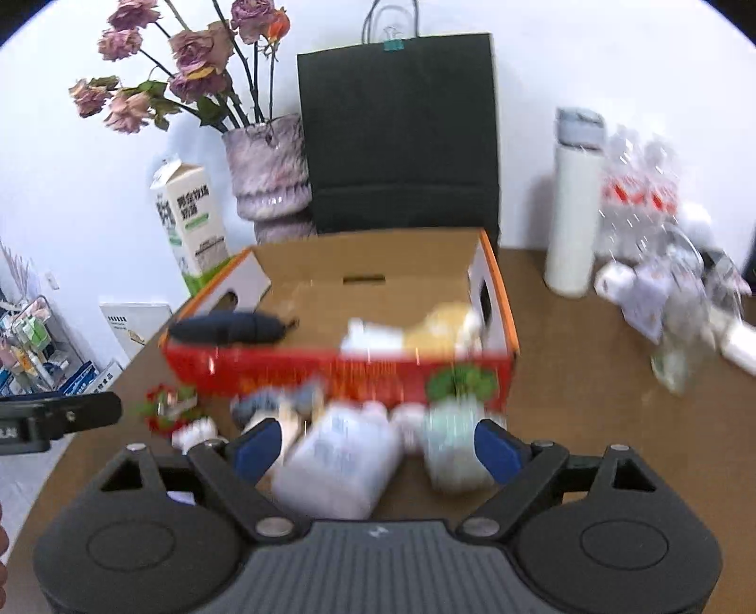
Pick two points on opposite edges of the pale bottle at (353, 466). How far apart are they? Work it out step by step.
Physical size ≈ 6.5 cm
Edges: (302, 437), (387, 485)
Size in pixels = √((387 - 302)² + (485 - 437)²) = 98 px
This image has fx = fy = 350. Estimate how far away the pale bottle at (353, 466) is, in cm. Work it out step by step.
Distance from the camera = focal length · physical size / size in pixels = 350 · 6.5 / 98 = 23.2 cm
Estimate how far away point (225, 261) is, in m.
0.483
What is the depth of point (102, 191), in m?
0.632
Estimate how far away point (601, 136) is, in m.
0.273
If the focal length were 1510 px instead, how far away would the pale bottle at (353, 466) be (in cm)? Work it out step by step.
Distance from the camera = focal length · physical size / size in pixels = 1510 · 6.5 / 98 = 100.2 cm
